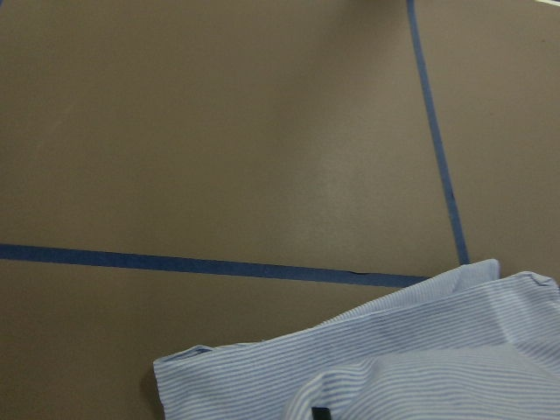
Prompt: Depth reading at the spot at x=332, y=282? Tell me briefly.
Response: About 11.5 inches from the camera.

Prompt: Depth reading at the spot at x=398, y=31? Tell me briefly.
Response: About 16.8 inches from the camera.

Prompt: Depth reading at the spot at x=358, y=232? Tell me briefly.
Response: About 12.4 inches from the camera.

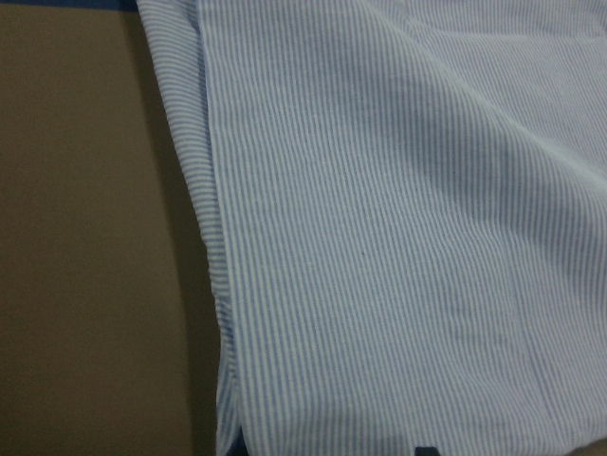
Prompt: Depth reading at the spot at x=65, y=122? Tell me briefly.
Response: About 7.1 inches from the camera.

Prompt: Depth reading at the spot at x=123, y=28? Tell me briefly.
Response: About 7.9 inches from the camera.

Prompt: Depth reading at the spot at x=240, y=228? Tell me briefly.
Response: About 7.0 inches from the camera.

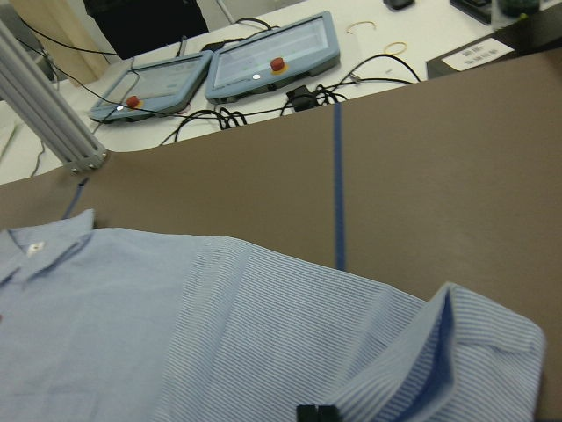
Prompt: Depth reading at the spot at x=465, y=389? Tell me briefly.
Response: About 9.1 inches from the camera.

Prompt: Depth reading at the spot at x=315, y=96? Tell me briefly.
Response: About 24.8 inches from the camera.

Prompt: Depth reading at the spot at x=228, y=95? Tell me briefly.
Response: About 33.1 inches from the camera.

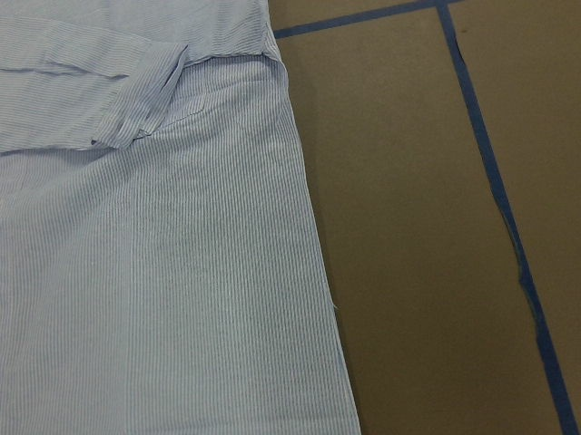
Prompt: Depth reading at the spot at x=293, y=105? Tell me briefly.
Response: About 14.3 inches from the camera.

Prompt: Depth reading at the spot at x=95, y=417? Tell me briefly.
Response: About 11.9 inches from the camera.

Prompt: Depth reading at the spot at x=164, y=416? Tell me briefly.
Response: About 11.6 inches from the camera.

